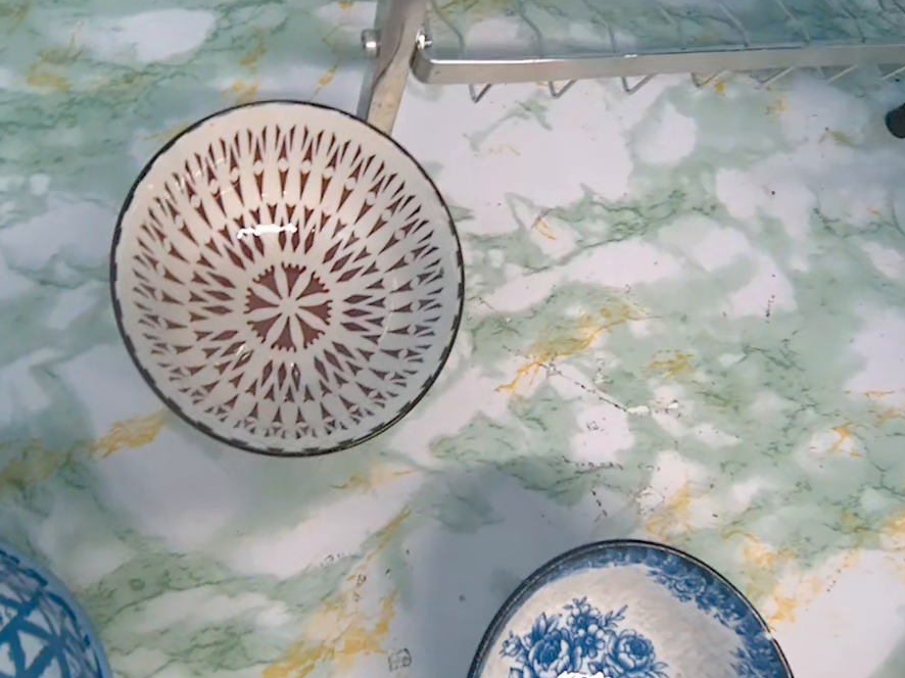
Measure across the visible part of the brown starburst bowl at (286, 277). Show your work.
Real size ~ 11.6 cm
Edges: (110, 278), (463, 278)
Size in pixels = 463 - 110 = 353 px
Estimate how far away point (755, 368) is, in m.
0.324
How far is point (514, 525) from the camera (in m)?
0.280
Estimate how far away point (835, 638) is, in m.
0.297
